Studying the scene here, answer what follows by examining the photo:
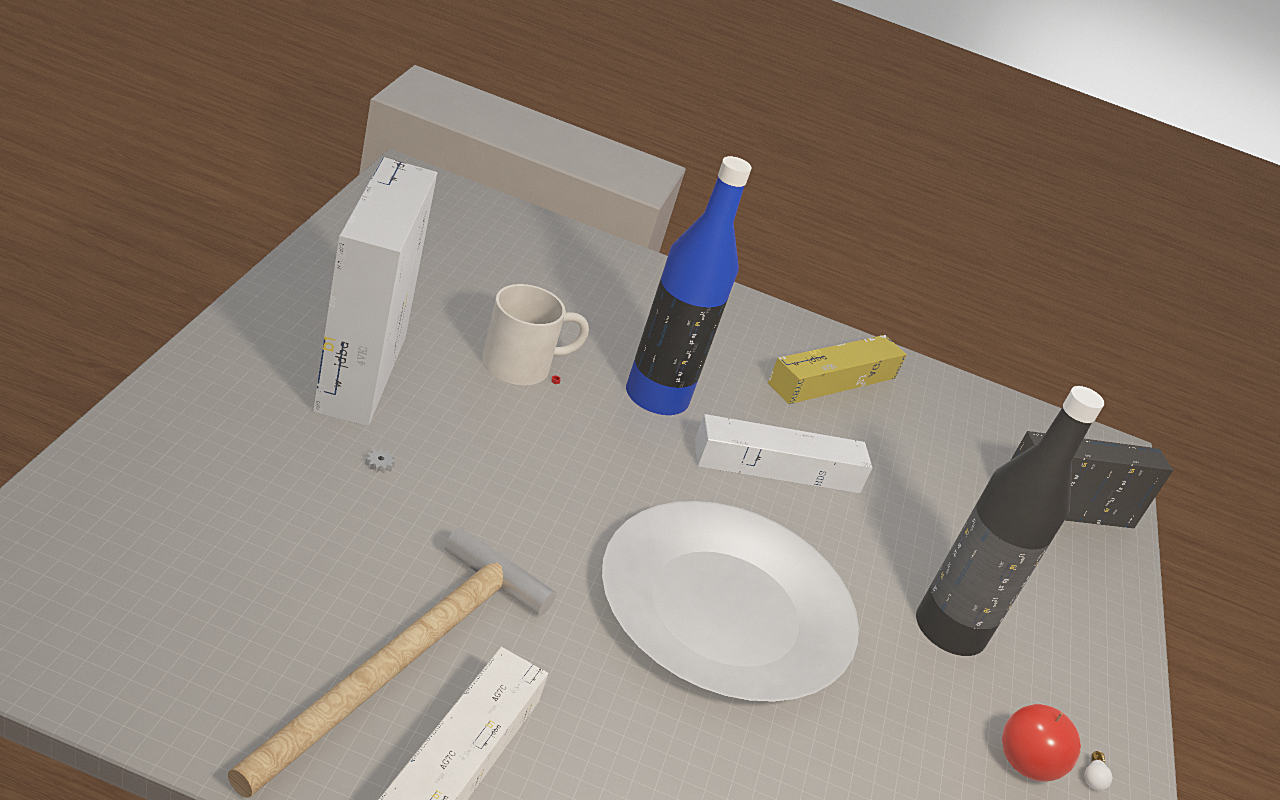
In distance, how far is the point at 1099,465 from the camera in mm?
1477

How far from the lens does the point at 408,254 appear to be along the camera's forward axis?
1285 mm

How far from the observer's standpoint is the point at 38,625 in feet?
3.45

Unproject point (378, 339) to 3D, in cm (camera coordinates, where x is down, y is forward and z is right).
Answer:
(-5.8, 127.4, -25.2)

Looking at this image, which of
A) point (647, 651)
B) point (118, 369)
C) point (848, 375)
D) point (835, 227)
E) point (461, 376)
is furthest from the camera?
point (835, 227)

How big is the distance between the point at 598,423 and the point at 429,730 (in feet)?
1.51

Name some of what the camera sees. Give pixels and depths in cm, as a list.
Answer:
- gear (380, 461): 129.2 cm
- bottle (1006, 535): 121.3 cm

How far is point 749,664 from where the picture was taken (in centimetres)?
121.4

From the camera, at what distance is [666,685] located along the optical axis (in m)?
1.17

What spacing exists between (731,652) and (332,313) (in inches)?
19.43

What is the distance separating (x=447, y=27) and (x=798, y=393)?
308.3cm

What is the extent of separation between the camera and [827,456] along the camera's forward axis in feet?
4.71

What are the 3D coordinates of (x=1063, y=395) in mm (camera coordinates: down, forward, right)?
(-12, 3482, 1115)

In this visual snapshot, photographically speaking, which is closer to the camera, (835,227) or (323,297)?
(323,297)

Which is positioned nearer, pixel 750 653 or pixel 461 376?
pixel 750 653

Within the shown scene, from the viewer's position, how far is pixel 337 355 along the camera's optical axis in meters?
1.29

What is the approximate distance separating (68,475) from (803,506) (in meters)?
0.73

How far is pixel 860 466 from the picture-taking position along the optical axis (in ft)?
4.73
